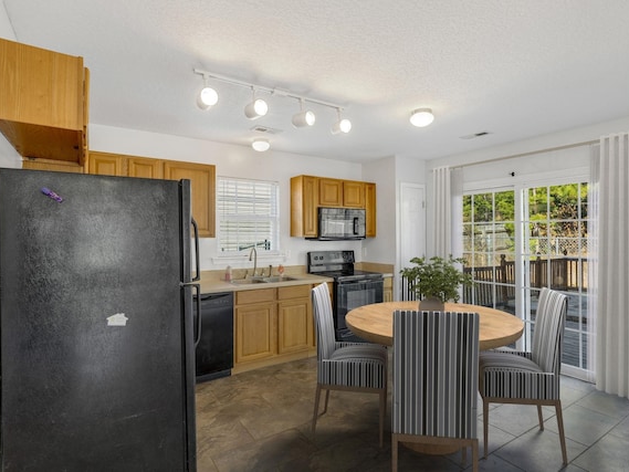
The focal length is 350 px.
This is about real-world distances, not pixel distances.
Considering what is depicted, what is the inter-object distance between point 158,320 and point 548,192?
154 inches

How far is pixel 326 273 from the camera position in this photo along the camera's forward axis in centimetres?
449

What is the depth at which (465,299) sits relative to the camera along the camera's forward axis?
4.48 m

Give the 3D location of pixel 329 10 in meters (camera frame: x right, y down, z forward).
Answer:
(0.07, -1.06, 1.63)

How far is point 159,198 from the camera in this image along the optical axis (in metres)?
1.62

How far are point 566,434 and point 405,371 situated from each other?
154 cm

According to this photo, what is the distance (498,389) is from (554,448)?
0.58 m

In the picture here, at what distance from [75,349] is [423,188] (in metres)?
4.44

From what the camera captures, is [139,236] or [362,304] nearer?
[139,236]

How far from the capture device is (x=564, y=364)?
3.58 m

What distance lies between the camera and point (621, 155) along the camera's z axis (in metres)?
3.03

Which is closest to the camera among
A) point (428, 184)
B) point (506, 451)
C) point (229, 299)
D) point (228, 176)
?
point (506, 451)

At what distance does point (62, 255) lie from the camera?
141cm

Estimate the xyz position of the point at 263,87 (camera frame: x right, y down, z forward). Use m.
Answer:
(-0.36, -1.03, 2.42)

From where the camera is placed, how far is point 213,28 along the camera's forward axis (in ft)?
5.76

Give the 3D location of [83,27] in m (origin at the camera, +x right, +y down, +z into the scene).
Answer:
(-1.19, -1.08, 1.77)

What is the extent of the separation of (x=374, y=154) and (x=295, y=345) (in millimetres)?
2583

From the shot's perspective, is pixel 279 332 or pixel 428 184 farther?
pixel 428 184

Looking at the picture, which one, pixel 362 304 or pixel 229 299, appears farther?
pixel 362 304

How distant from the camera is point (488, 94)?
2.62 m

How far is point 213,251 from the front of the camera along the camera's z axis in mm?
3892

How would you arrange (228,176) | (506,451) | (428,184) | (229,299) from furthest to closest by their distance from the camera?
(428,184) > (228,176) > (229,299) > (506,451)

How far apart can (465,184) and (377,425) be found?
3.16 meters
